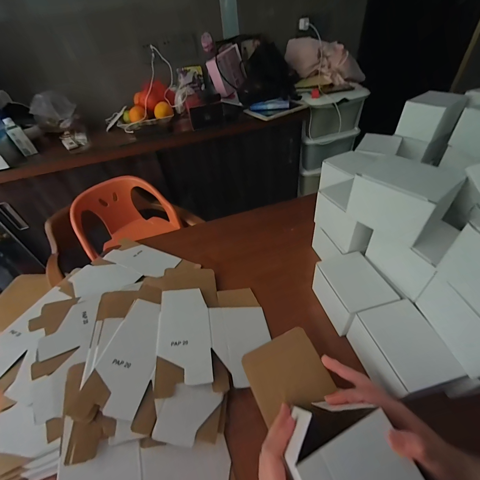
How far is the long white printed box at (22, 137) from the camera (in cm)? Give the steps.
Edges: (4, 118), (32, 155)
True size ≈ 18.2 cm
Apparent size = √((32 − 4)² + (155 − 118)²) = 46 px
Focal length ≈ 240 px
Depth = focal length × true size ÷ apparent size = 240 × 18.2 ÷ 46 = 95.0 cm
